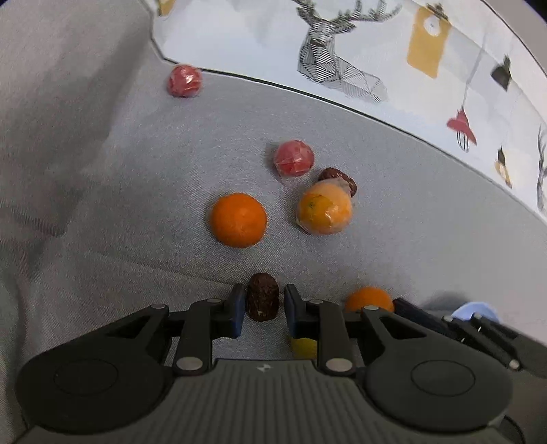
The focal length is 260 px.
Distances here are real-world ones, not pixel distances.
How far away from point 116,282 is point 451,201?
35.3 cm

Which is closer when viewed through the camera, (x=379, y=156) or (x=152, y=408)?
(x=152, y=408)

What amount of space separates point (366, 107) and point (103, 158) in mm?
283

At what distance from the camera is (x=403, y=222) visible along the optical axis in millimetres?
223

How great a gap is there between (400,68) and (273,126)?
229mm

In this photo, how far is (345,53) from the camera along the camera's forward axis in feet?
0.866

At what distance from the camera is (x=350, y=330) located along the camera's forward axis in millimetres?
94

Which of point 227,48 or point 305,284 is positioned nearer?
point 305,284

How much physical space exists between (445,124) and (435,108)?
29mm

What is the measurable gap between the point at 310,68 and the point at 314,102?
5.8cm

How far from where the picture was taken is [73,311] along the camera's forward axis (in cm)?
13.8

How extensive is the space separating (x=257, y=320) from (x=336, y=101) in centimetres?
24.0

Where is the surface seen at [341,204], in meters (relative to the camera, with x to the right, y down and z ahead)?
(0.054, -0.017, 0.175)

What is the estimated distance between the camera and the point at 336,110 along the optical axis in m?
0.250

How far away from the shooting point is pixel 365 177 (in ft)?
0.750

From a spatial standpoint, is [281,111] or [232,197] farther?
[281,111]

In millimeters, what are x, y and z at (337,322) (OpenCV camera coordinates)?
(27, 35, 89)

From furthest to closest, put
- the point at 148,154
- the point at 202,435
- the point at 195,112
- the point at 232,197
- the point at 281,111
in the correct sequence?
the point at 281,111
the point at 195,112
the point at 148,154
the point at 232,197
the point at 202,435

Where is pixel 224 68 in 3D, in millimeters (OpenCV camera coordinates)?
(-45, -175, 235)

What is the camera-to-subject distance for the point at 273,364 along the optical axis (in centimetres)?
6.0

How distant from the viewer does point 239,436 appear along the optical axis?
1.41 inches

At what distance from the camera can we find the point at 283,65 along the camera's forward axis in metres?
0.253

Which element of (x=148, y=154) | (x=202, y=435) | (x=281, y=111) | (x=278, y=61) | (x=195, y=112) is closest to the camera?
(x=202, y=435)
